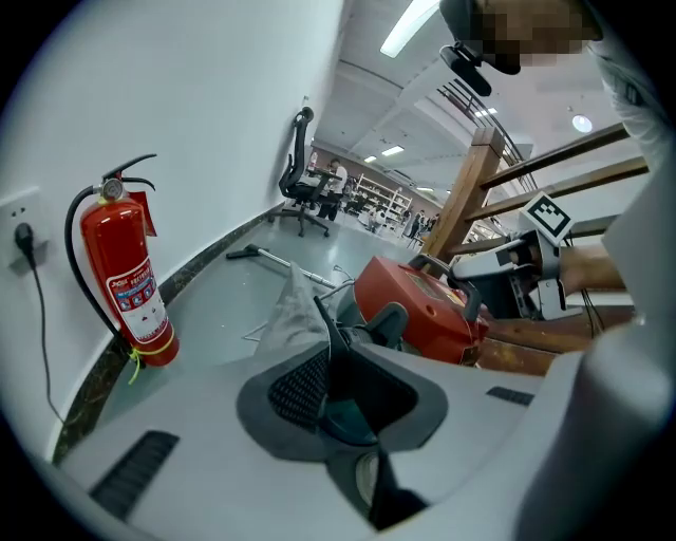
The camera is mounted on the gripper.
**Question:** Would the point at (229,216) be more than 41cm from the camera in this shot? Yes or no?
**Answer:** yes

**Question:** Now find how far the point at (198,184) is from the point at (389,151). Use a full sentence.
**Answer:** Taking depth into account, the point at (389,151) and the point at (198,184) are 504.3cm apart.

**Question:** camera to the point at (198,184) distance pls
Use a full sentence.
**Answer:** Relative to the camera, the point at (198,184) sits at a depth of 42.5cm.

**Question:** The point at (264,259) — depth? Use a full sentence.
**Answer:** The range from the camera to the point at (264,259) is 88.4cm.

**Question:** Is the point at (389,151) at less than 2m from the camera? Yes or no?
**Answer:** no

